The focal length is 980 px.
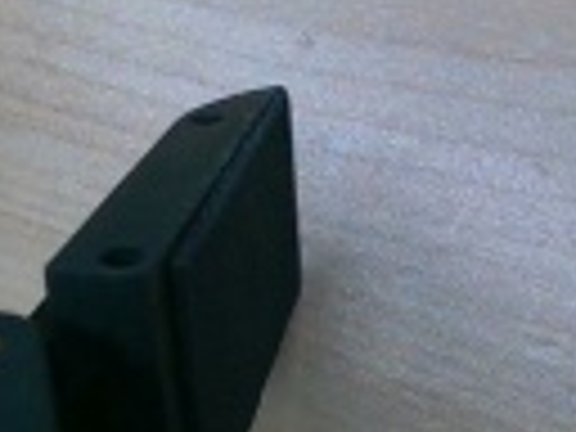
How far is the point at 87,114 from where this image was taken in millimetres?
127

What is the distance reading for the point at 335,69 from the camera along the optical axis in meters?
0.123

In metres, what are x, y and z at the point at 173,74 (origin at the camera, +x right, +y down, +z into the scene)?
(-0.014, -0.018, 0.127)

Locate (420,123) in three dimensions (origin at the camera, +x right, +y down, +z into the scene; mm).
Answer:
(16, -11, 118)

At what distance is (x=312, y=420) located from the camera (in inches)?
4.20

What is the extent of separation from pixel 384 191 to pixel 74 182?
0.121ft

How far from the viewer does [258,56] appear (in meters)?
0.126

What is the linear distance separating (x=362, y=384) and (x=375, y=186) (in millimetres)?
23

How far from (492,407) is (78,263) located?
52 mm

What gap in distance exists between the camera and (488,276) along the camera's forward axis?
0.358ft

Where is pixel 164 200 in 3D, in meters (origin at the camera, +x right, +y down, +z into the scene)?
(-0.009, -0.001, 0.077)

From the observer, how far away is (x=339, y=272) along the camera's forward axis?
0.113 meters

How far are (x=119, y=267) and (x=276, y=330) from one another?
0.032 m

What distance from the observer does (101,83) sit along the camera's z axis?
128mm

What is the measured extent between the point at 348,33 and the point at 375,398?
4.6 centimetres

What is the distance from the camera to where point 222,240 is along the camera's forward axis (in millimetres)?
76

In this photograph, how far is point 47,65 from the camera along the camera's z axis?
0.131 m
